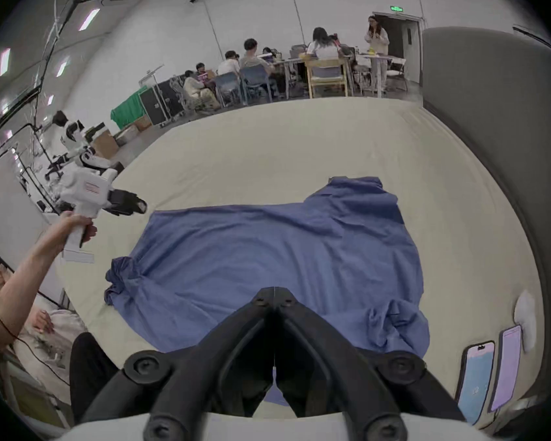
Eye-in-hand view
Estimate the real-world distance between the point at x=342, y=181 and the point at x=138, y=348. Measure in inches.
22.5
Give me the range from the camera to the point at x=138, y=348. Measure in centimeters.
25.2
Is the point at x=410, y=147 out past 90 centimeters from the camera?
no
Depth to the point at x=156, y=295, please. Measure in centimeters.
31.7
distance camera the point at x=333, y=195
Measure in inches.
15.3
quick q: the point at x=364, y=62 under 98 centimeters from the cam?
no
